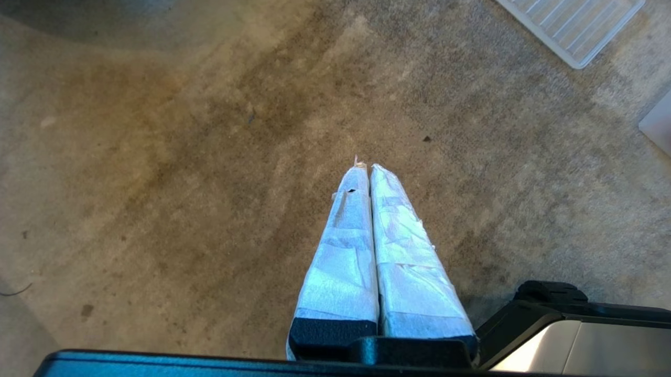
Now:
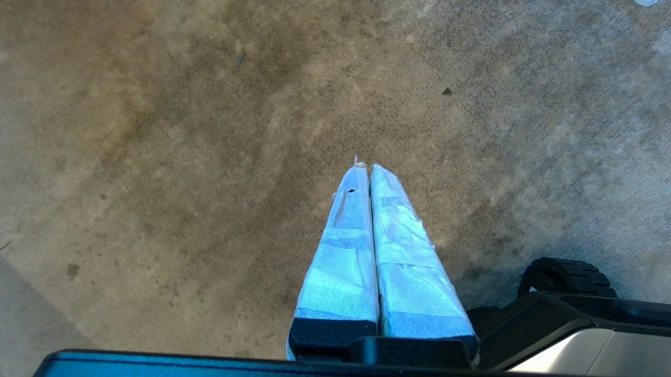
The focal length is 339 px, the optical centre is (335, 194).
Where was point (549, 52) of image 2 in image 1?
[508, 105]
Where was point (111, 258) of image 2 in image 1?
[125, 297]
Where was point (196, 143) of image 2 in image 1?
[210, 188]
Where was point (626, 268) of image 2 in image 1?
[607, 291]
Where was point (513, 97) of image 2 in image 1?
[484, 141]
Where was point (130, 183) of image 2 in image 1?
[149, 225]
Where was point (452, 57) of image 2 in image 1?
[428, 111]
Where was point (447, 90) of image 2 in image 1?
[427, 137]
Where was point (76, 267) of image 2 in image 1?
[91, 307]
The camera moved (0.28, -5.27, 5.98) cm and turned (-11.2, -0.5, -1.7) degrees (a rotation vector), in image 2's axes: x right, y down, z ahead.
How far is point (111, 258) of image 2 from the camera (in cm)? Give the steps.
In image 1: (125, 297)
Lens distortion: small
Corrected for the turn = (125, 297) rotated by (11.2, 0.5, 1.7) degrees = (135, 222)
Disparity in y = 222 - 258 = -36 px
Pixels from centre = 222 - 194 = 28 px
Depth = (focal length × move down - pixels from centre × move ahead) / disparity = (339 × (-5.27) - 28 × 5.98) / (-36) = (-1786.53 - 167.44) / (-36) = -1953.97 / (-36) = 54.3 cm
